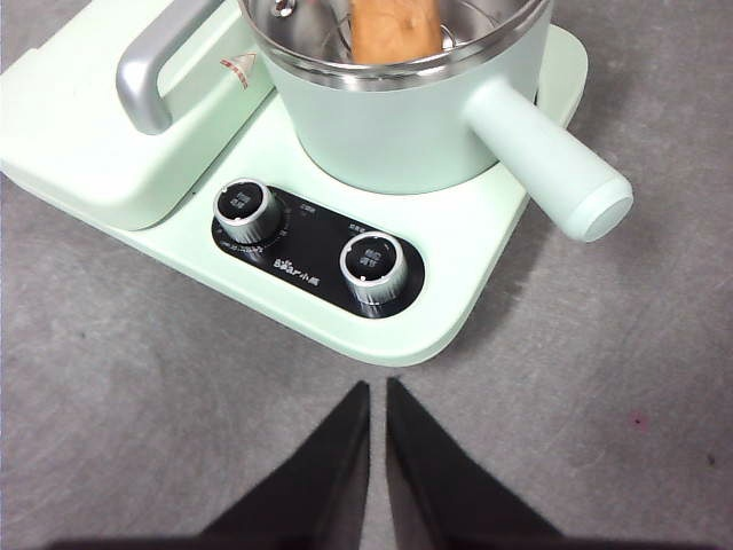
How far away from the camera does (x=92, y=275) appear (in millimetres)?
380

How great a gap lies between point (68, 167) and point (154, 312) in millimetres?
106

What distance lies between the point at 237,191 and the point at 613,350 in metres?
0.234

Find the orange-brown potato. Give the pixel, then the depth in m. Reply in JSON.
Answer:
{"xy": [395, 30], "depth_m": 0.259}

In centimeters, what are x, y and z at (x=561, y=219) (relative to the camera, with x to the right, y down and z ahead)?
(7.8, -2.3, 21.8)

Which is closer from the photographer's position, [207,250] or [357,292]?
[357,292]

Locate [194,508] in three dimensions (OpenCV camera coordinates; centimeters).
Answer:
(-10.2, 13.3, 29.3)

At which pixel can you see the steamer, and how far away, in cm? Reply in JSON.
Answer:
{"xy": [400, 115], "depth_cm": 24.4}

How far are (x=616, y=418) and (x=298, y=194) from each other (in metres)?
0.221

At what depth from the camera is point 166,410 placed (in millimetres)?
322

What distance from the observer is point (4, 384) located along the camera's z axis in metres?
0.348

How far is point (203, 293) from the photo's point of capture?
359mm

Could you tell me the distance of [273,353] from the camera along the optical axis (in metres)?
0.330

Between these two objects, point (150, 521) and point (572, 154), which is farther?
point (150, 521)

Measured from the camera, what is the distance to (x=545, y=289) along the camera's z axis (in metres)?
0.323

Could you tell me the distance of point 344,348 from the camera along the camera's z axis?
0.266 m

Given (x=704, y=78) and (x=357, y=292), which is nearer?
(x=357, y=292)

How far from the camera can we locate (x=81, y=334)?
1.173ft

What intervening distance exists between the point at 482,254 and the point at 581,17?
0.278 meters
